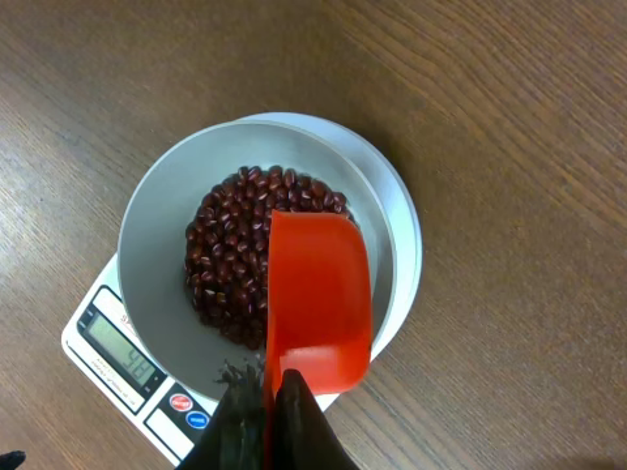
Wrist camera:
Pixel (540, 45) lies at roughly 23.9 centimeters from the camera.
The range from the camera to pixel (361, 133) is 25.2 centimeters.
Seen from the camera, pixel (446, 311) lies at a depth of 24.8 centimeters.
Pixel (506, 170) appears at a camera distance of 24.3 centimeters.
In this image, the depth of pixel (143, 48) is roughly 26.9 centimeters.
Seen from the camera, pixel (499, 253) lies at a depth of 24.4 centimeters.
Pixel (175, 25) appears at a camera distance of 26.6 centimeters.
